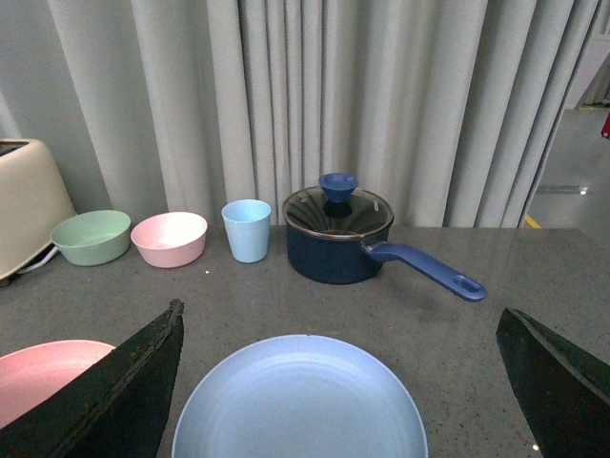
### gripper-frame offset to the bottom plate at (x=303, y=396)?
Left 0.4 inches, down 10.9 inches, forward 7.1 inches.

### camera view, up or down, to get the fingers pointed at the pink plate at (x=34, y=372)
Down.

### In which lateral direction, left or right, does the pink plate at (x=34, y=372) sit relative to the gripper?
Left.

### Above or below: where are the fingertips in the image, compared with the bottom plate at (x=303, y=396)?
Above.

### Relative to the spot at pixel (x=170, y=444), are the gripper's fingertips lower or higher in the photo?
Higher.

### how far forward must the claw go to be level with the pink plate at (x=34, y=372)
Around 7.7 inches.

